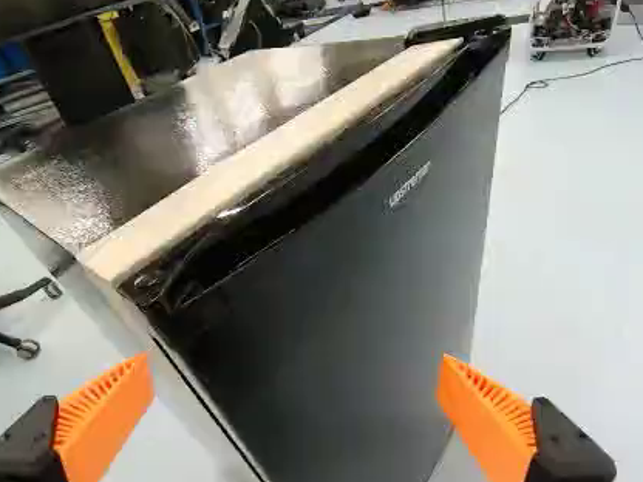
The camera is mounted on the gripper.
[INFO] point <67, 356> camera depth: 118 centimeters
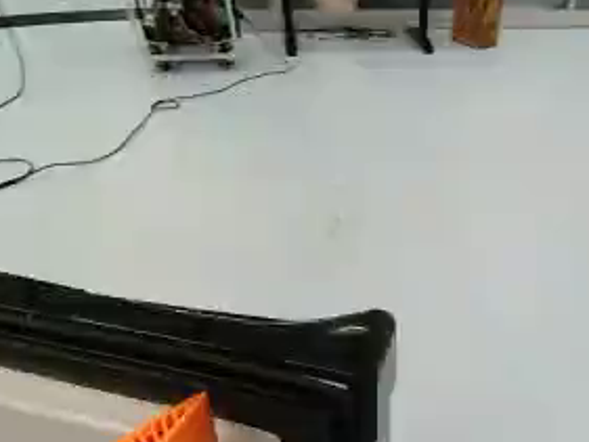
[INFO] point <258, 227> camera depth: 178 centimeters
